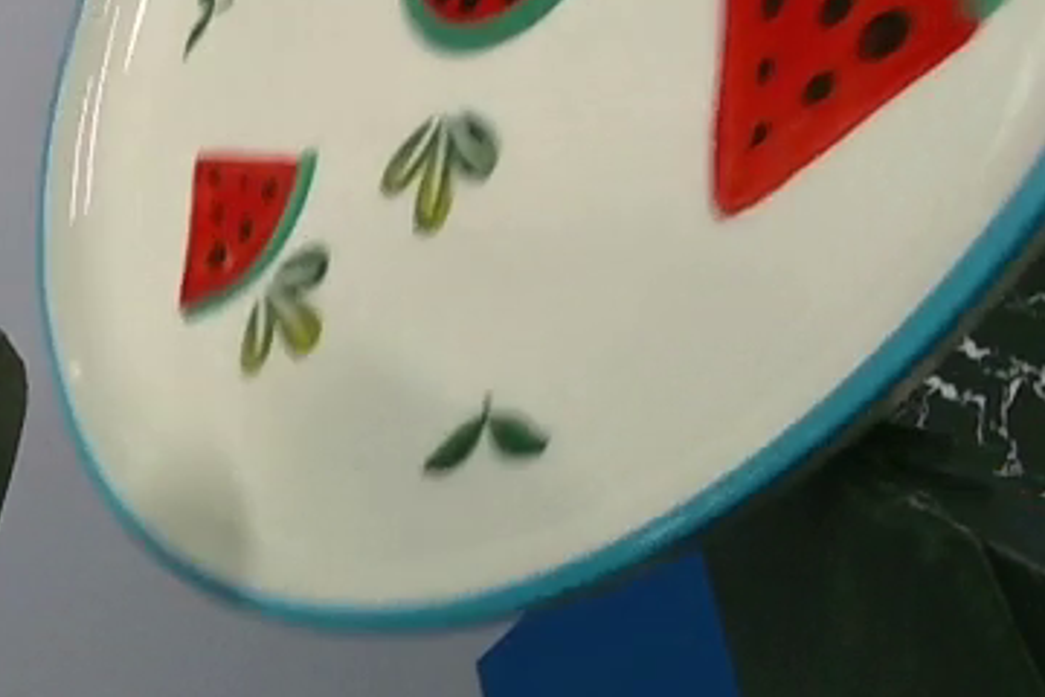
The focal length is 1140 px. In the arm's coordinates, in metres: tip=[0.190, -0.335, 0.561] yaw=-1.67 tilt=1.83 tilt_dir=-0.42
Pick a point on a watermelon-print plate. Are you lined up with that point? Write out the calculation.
Watermelon-print plate: at (550, 120)
Going straight down, the gripper lands at: (380, 374)
Gap right in the image ≈ 0.038 m
Gap up in the image ≈ 0.013 m
Image right, in the arm's axes = (cos(yaw), sin(yaw)) = (cos(-1.67), sin(-1.67)) = (-0.099, -0.995)
Image up, in the arm's axes = (-sin(yaw), cos(yaw)) = (0.995, -0.099)
Move = gap right × image right + gap up × image up = 0.038 × (-0.099, -0.995) + 0.013 × (0.995, -0.099) = (0.009, -0.039) m
New position = tip + move = (0.190, -0.335) + (0.009, -0.039) = (0.199, -0.374) m
Distance to move = √(0.009² + (-0.039)²) = 0.040 m
Lined up (within 0.02 m)? 0.040 ≥ 0.02, so no
